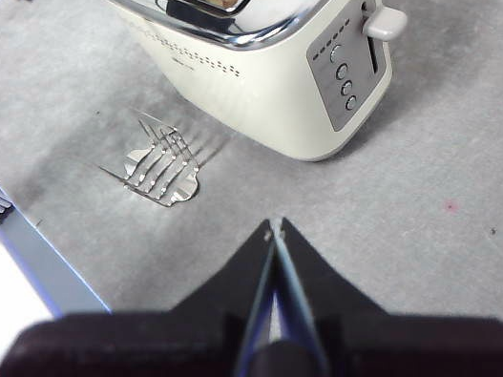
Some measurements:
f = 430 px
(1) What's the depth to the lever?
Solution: 32.7 cm
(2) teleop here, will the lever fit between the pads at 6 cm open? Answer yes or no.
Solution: yes
